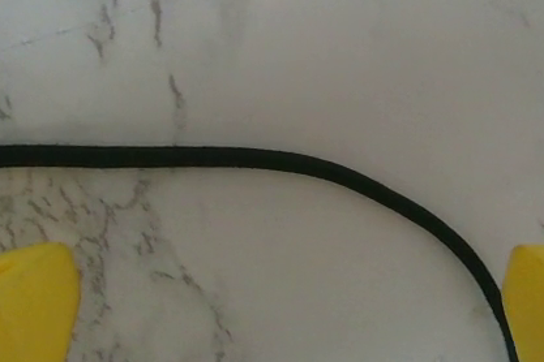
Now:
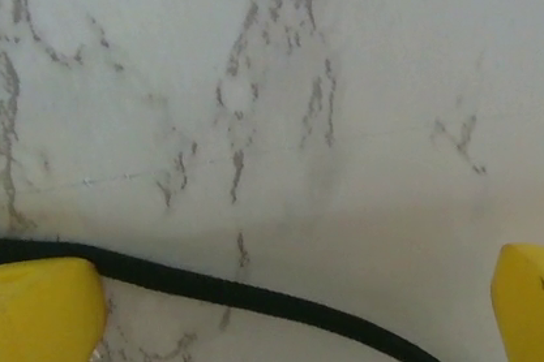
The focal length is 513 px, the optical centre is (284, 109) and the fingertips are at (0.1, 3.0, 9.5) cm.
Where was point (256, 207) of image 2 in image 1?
[180, 49]
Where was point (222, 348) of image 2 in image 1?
[176, 192]
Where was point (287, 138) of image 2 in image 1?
out of view
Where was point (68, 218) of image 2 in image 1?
[14, 78]
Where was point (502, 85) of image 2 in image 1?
out of view
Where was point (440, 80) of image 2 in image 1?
out of view
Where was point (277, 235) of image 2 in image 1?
[204, 73]
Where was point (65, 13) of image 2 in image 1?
out of view
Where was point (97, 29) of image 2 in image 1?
out of view
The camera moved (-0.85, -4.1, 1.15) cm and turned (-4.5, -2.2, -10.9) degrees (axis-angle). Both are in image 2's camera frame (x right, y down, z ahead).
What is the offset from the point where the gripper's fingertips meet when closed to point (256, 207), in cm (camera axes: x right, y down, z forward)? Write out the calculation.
Match in image 1: (180, 49)
Lens distortion: small
Corrected for the turn = (180, 49) rotated by (4.5, 2.2, 10.9) degrees = (216, -8)
Parallax in y = -8 - 207 = -215 px
Pixels from centre = -8 - 109 = -117 px
Depth = (focal length · move down - pixels from centre · move ahead) / parallax = (513 · (-4.1) - (-117) · 1.15) / (-215) = (-2103.3 - (-134.55)) / (-215) = -1968.75 / (-215) = 9.2 cm
Right of the camera = (x - centre x) · depth / focal length = (256 - 284) · 9.2 / 513 = -0.5 cm
Down from the camera = (y - centre y) · depth / focal length = (207 - 109) · 9.2 / 513 = 1.8 cm
From the fingertips = (right, down, depth) - fingertips = (-0.5, 1.8, 9.2) - (0.1, 3.0, 9.5) = (-0.6, -1.2, -0.3) cm
Between the fingers? maybe
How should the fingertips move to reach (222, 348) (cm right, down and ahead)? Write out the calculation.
Match in image 1: (176, 192)
Lens distortion: small
Corrected for the turn = (176, 192) rotated by (4.5, 2.2, 10.9) degrees = (187, 131)
Parallax in y = 131 - 348 = -217 px
Pixels from centre = 131 - 109 = 22 px
Depth = (focal length · move down - pixels from centre · move ahead) / parallax = (513 · (-4.1) - 22 · 1.15) / (-217) = (-2103.3 - 25.3) / (-217) = -2128.6 / (-217) = 9.8 cm
Right of the camera = (x - centre x) · depth / focal length = (222 - 284) · 9.8 / 513 = -1.2 cm
Down from the camera = (y - centre y) · depth / focal length = (348 - 109) · 9.8 / 513 = 4.6 cm
From the fingertips = (right, down, depth) - fingertips = (-1.2, 4.6, 9.8) - (0.1, 3.0, 9.5) = (-1.3, 1.6, 0.3) cm
Between the fingers? maybe
